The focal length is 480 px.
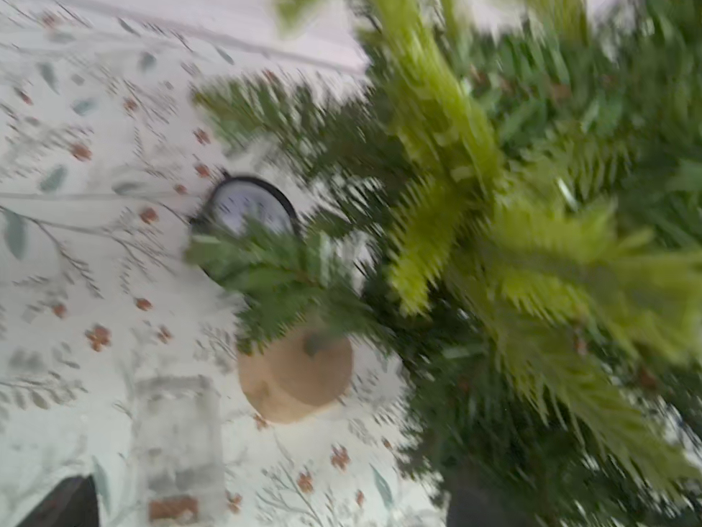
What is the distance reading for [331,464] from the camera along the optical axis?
14.64 inches

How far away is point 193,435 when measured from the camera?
0.322m

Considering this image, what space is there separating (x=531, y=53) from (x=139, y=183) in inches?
13.12

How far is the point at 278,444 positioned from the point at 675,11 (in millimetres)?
317

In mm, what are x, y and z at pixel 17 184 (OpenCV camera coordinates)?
(-245, -54, 322)

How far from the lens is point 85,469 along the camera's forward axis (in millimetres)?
277

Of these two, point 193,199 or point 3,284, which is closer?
point 3,284

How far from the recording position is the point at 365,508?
14.62 inches

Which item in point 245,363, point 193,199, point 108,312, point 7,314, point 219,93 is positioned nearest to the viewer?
point 219,93

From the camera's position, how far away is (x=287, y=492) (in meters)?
0.344

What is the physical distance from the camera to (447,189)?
5.57 inches

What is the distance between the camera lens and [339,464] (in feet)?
1.232

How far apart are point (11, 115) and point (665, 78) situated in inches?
16.16

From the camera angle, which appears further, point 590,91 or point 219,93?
point 219,93

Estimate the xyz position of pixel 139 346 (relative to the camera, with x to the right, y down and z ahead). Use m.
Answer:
(-0.149, 0.054, 0.326)

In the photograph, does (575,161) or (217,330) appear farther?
(217,330)

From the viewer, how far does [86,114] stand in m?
0.380

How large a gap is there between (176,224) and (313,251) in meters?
0.223

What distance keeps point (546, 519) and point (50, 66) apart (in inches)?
17.83

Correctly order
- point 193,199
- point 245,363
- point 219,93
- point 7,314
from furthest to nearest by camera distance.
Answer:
point 193,199
point 245,363
point 7,314
point 219,93

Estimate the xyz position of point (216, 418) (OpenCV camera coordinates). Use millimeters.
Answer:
(-96, 101, 336)

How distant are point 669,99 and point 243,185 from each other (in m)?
0.305

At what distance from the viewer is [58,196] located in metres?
0.337
